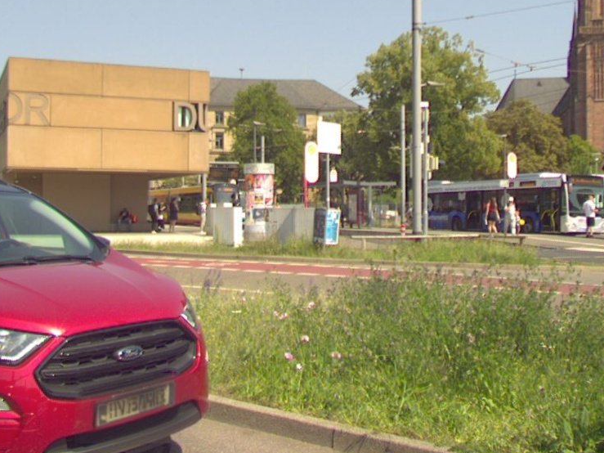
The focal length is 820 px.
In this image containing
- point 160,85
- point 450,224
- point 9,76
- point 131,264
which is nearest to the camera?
point 131,264

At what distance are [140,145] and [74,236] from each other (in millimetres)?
32522

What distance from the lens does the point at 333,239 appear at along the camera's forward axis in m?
20.9

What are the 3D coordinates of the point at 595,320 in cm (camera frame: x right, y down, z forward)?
(230, 72, 660)

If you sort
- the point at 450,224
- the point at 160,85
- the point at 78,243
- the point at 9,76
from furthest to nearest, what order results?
the point at 450,224, the point at 160,85, the point at 9,76, the point at 78,243

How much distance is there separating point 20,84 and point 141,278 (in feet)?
108

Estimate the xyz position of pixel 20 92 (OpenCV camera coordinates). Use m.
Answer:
(-12.21, -5.62, 34.52)

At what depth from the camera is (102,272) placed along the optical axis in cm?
419

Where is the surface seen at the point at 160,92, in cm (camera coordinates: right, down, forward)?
(-657, -599, 3706)

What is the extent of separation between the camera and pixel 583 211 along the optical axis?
3607 cm

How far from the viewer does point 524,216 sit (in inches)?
1582

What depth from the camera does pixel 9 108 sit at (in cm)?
3431

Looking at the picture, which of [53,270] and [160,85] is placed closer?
[53,270]

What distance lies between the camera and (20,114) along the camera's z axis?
113 feet

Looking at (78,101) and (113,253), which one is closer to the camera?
(113,253)

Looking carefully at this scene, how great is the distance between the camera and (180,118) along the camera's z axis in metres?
37.6

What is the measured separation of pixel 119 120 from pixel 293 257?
1797 cm

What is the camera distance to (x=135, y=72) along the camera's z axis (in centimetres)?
3652

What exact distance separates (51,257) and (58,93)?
107ft

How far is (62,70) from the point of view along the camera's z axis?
35.2 m

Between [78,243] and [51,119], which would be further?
[51,119]

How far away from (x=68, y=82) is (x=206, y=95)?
6355 mm

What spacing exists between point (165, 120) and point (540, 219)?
59.6 feet
